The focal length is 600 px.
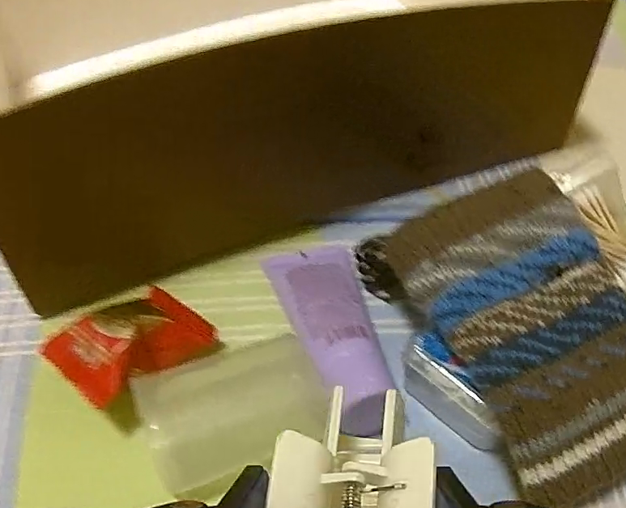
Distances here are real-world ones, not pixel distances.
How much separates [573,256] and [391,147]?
4.43 inches

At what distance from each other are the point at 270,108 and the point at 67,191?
9.3cm

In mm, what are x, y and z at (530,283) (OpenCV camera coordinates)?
(88, 11, 233)

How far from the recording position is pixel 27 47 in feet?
1.296

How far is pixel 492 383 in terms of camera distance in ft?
0.688

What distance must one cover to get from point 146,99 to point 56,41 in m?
0.237

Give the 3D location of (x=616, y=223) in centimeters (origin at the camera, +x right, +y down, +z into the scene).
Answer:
(16.4, -2.0, 29.9)

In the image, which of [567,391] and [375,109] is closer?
[567,391]

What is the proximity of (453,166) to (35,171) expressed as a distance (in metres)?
0.226

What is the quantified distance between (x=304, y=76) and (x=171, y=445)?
0.534 feet

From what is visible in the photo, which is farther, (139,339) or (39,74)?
(39,74)

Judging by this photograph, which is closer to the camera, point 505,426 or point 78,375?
point 505,426

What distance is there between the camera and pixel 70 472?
23.3cm

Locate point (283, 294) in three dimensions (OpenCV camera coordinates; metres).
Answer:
(-0.015, 0.019, 0.292)

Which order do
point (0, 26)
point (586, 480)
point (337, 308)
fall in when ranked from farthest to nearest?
1. point (0, 26)
2. point (337, 308)
3. point (586, 480)

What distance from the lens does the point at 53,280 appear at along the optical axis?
0.271 meters

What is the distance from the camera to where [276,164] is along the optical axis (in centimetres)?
28.5

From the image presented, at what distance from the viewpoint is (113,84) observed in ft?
0.711

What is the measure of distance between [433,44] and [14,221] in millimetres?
203

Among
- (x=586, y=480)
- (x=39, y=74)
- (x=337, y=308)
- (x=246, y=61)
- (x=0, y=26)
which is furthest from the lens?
(x=39, y=74)

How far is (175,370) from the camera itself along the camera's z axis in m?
0.243

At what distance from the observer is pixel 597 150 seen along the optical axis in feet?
1.247

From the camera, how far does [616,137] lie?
1.285ft
